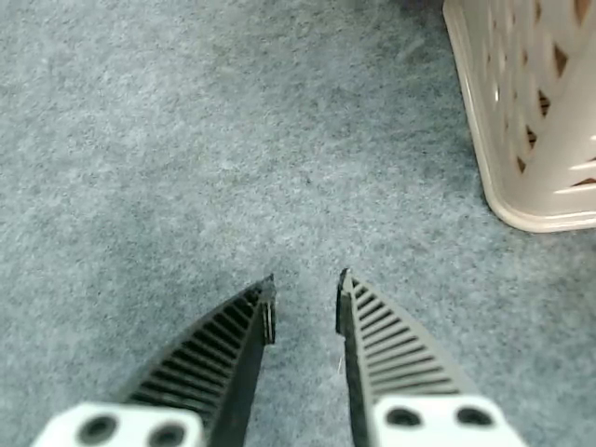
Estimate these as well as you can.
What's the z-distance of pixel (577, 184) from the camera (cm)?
Roughly 13.3 centimeters.

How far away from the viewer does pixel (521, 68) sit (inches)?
Roughly 4.8 inches.

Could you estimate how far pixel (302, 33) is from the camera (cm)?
Roughly 23.2 centimeters.

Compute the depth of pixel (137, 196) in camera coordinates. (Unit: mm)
Roughly 211 millimeters.

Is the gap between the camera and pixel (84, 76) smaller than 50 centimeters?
Yes.

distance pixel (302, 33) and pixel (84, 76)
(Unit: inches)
Roughly 5.5 inches.

